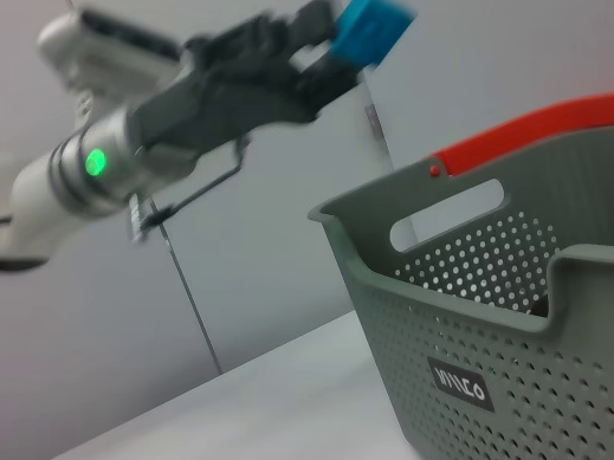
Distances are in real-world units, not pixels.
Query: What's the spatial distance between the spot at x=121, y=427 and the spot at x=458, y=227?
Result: About 45.6 cm apart.
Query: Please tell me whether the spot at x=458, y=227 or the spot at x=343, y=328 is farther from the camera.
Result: the spot at x=343, y=328
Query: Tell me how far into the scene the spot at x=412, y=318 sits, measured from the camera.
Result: About 42.4 cm from the camera.
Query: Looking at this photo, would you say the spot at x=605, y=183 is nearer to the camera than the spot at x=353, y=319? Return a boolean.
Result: True
